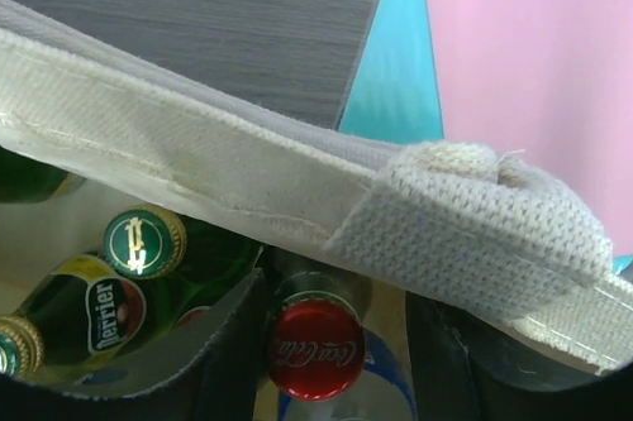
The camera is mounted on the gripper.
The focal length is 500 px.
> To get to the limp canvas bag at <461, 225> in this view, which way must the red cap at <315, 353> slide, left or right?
Right.
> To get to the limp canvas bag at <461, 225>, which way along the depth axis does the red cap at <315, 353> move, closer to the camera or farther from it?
Closer.
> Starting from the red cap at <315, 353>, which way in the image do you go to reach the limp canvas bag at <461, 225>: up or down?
Up.
